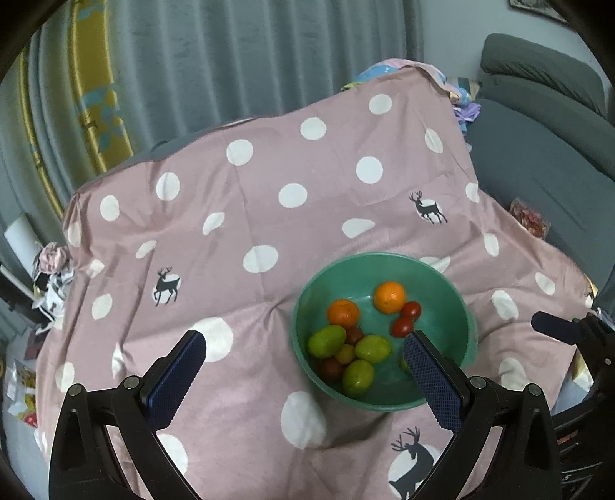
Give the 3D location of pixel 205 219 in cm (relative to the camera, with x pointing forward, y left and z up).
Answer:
(54.0, 24.5, 10.6)

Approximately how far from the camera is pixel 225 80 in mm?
692

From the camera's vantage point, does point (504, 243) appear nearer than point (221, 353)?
No

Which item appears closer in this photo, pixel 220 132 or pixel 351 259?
pixel 351 259

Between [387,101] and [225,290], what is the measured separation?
0.60m

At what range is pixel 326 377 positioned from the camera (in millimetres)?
251

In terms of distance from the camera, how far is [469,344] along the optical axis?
195 mm

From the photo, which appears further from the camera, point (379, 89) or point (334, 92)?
point (334, 92)

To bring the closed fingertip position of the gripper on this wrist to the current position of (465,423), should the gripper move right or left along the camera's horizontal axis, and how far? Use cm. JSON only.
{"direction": "right", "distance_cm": 4.4}

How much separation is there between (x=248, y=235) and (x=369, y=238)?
244 millimetres

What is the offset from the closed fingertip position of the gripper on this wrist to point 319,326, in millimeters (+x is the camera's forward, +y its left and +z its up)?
(178, -20, -50)

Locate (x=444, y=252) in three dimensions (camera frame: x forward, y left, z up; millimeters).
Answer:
(407, -273, 20)

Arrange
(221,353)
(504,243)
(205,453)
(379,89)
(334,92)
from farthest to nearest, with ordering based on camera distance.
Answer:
1. (334,92)
2. (379,89)
3. (504,243)
4. (221,353)
5. (205,453)

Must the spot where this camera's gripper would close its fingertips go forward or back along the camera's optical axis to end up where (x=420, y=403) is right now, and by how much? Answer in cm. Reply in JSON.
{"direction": "forward", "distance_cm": 3.7}

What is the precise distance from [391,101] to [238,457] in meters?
0.77

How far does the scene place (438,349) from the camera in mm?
264

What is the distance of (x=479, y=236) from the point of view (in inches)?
16.13

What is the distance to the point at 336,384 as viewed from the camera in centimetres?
25.0

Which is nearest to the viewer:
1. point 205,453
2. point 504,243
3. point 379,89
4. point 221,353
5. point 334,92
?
point 205,453

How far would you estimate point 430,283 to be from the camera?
0.29 metres

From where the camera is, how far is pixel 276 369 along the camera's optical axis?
272 mm

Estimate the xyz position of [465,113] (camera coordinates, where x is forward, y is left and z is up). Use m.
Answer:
(0.514, -0.512, 0.478)

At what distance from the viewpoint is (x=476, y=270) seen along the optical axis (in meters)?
0.37

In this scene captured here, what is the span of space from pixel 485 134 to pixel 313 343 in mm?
767

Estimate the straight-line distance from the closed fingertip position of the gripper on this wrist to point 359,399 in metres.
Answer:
0.17

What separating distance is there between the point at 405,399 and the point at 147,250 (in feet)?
2.00

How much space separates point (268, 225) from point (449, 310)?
0.38m
